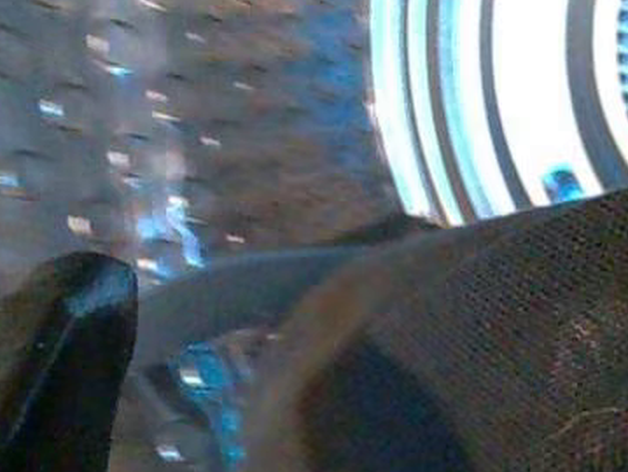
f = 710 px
Input: What depth would a depth sensor at the camera report for the spot at pixel (315, 207)?
Output: 19.1 in
Input: Depth to the spot at pixel (534, 41), please.
Output: 19.4 in
Input: Judge whether the spot at pixel (333, 126) lies more than 15 in away from the camera. Answer yes or no.
Output: yes
